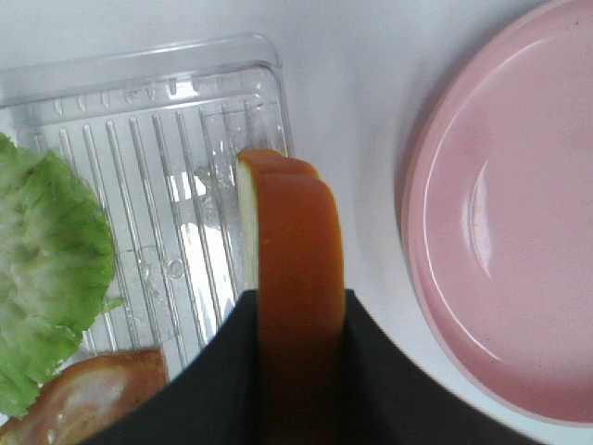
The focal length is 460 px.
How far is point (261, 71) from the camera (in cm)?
22.3
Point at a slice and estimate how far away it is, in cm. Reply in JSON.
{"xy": [289, 213], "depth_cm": 9.6}
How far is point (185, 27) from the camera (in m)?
0.218
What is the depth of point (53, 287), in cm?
21.2
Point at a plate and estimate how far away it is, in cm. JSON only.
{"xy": [497, 224], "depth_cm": 23.9}
